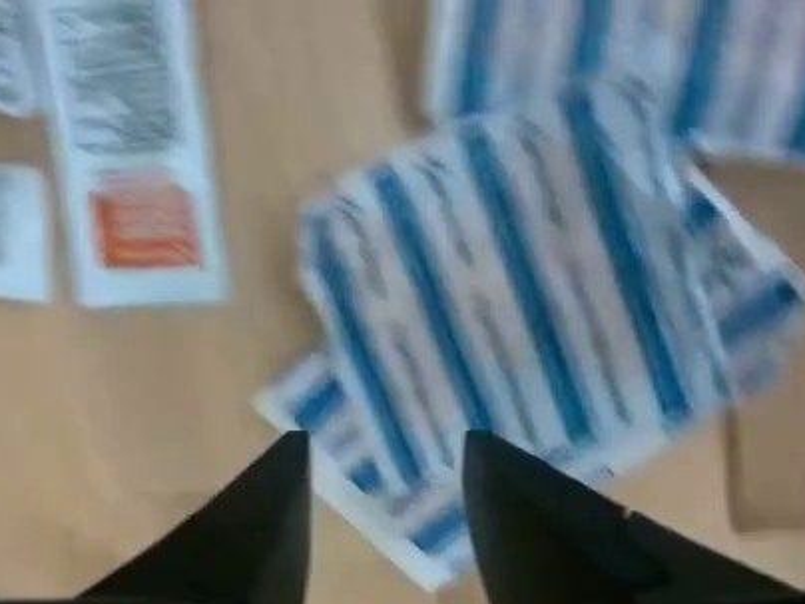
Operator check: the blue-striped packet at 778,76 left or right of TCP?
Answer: right
